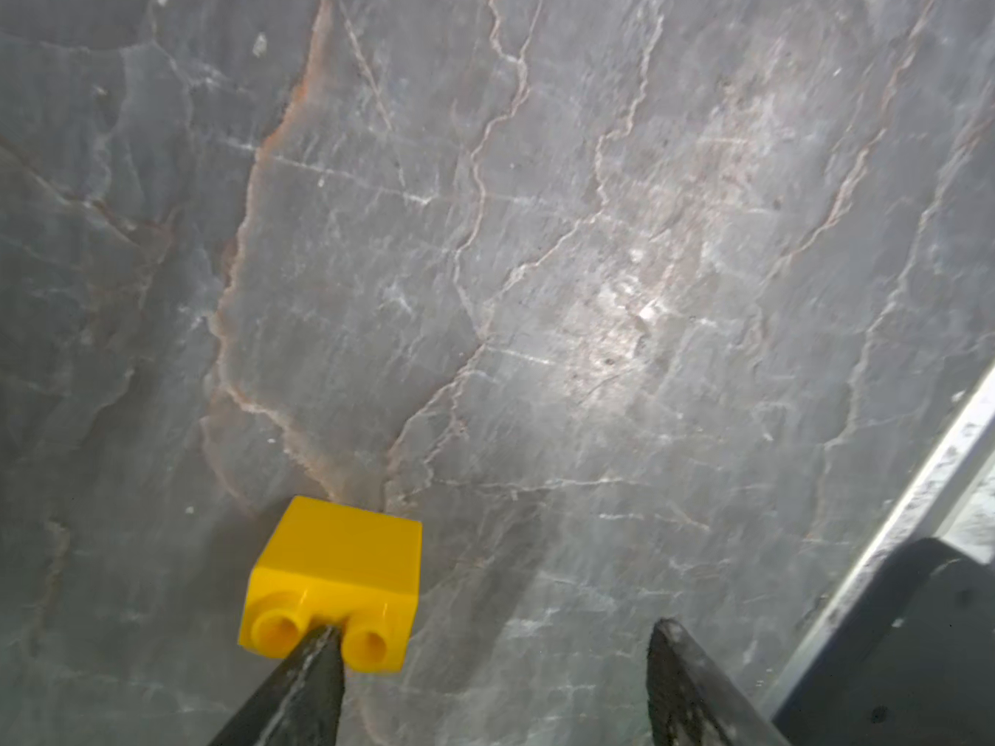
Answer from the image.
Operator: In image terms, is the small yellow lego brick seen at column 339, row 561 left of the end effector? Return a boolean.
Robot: true
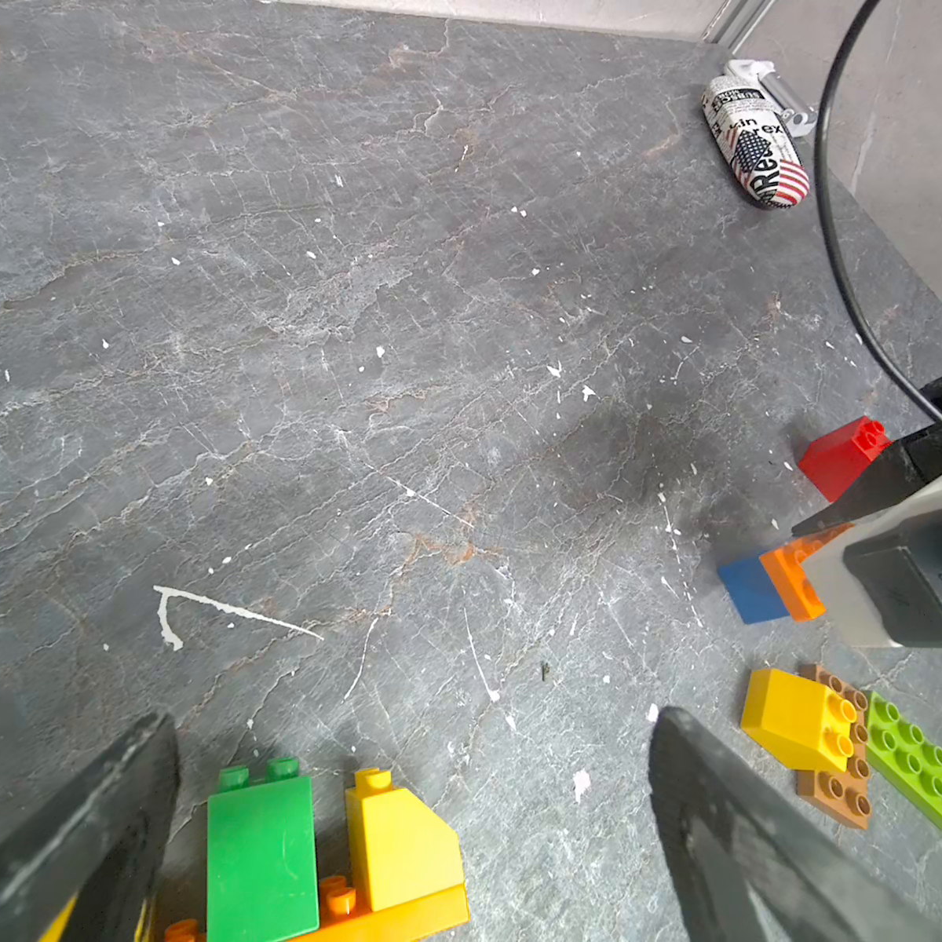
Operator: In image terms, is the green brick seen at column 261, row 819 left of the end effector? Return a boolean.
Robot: true
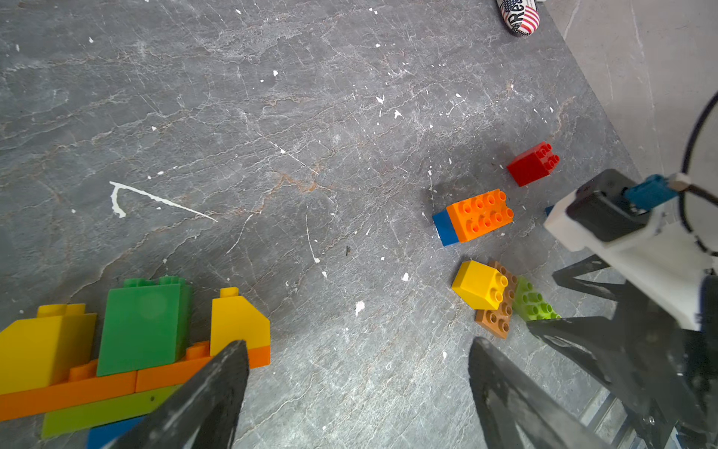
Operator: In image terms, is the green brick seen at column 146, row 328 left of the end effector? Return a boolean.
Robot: true
